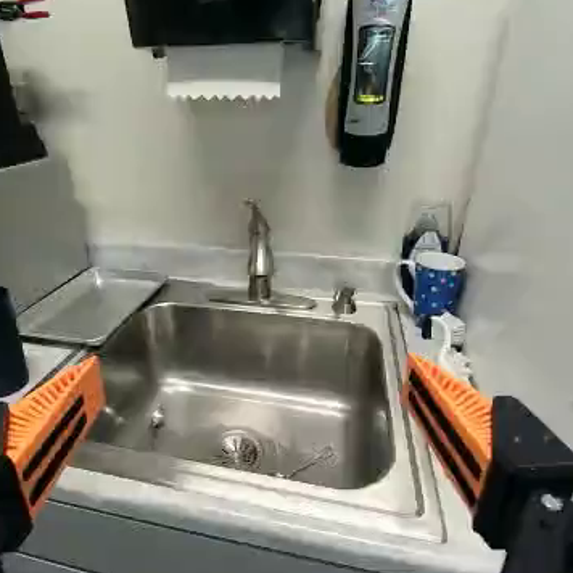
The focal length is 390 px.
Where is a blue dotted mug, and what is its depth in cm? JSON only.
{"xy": [436, 271], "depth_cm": 74.1}
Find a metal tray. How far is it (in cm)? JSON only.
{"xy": [79, 314], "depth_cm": 88.6}
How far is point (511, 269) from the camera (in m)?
0.567
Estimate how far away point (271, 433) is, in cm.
83.4
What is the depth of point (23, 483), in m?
0.120
